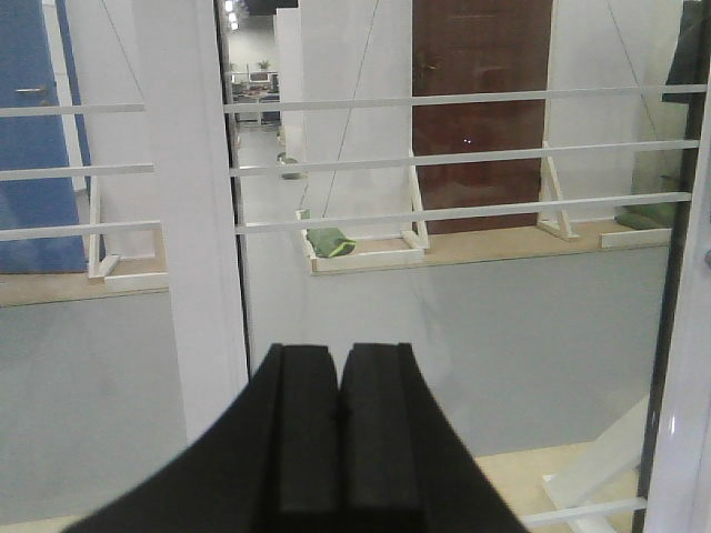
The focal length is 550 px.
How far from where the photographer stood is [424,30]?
0.62 meters

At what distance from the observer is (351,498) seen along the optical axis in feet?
0.23

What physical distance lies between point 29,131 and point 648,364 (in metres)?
0.86

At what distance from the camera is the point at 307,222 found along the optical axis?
2.168 feet

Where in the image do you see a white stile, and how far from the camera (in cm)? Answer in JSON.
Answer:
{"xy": [190, 222], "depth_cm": 61.3}

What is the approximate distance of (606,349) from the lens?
0.79 metres

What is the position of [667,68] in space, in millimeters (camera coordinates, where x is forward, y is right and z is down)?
(684, 405, -214)

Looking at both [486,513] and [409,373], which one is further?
[409,373]

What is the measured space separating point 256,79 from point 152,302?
292 millimetres

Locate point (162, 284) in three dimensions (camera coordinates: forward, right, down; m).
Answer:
(0.654, -0.211, 0.053)

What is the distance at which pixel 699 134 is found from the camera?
0.69m

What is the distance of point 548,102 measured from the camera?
0.66 m

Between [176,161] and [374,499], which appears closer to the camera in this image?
[374,499]

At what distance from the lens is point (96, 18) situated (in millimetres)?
577

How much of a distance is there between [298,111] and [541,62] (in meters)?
0.29

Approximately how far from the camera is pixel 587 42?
65.9 centimetres

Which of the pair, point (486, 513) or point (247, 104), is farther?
point (247, 104)

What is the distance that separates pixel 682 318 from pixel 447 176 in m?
0.39
